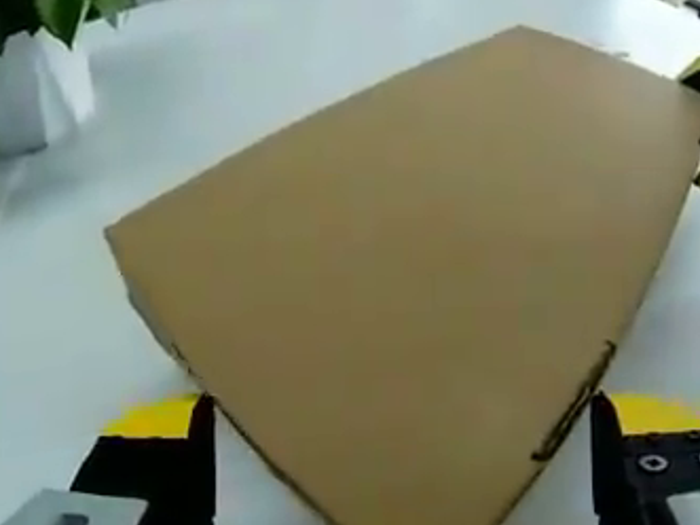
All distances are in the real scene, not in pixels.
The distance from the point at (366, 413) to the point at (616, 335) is 0.069 m.
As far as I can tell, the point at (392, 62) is 0.441 m from the camera.
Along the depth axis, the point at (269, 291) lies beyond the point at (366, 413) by 0.025 m.
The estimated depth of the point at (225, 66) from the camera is 0.468 m.
